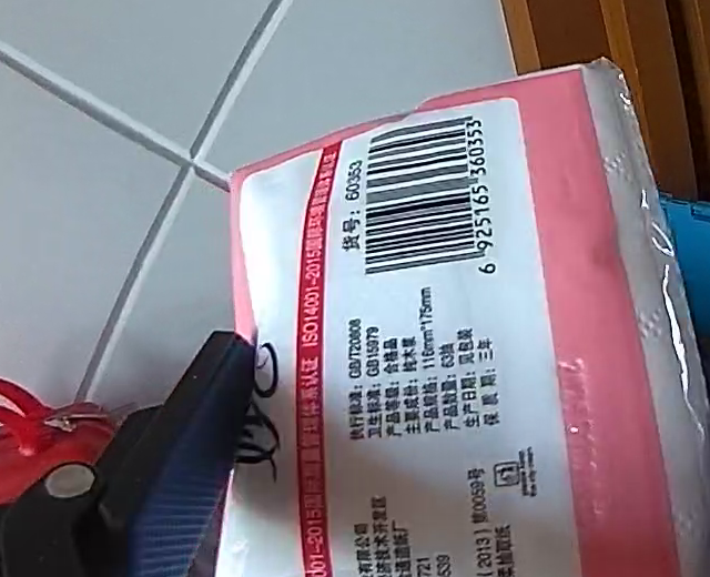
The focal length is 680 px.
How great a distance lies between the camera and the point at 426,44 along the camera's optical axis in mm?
834

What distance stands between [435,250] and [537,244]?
0.054ft

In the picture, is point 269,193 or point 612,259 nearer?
point 612,259

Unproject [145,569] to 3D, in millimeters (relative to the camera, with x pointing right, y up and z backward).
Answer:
(-26, -35, -76)

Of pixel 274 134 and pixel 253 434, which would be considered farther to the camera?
pixel 274 134

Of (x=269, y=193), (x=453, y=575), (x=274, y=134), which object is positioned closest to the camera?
(x=453, y=575)

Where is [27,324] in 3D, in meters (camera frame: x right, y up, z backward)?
(-0.393, -0.057, -0.752)

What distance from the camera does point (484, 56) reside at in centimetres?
86.4

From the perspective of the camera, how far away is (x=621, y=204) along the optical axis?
101 mm

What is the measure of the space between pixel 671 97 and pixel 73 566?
910 millimetres

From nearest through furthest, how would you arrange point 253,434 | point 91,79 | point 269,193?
1. point 253,434
2. point 269,193
3. point 91,79

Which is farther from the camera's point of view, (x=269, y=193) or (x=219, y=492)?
(x=269, y=193)

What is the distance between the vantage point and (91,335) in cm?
78.1

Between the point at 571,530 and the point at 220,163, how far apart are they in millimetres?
749

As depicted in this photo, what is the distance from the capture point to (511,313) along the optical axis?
0.326 feet

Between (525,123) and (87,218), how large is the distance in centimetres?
72.3

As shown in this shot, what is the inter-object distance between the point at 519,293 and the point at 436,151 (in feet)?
0.103

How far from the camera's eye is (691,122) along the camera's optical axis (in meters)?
0.868

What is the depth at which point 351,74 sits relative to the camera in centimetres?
81.2

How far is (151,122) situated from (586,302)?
2.397 ft

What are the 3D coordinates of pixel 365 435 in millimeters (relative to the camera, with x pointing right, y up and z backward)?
(1, -21, -98)

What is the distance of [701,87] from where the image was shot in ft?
2.752

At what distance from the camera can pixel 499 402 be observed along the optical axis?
9.4cm
